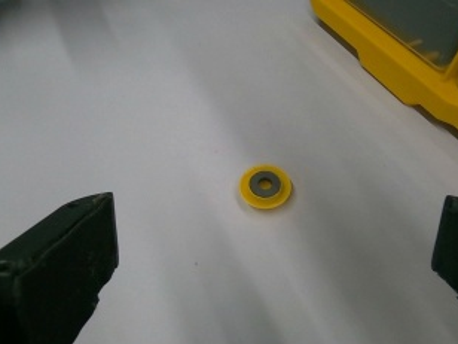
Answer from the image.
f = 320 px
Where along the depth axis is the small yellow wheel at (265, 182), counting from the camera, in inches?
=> 7.4 inches
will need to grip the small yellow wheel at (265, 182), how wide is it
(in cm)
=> 3.0 centimeters
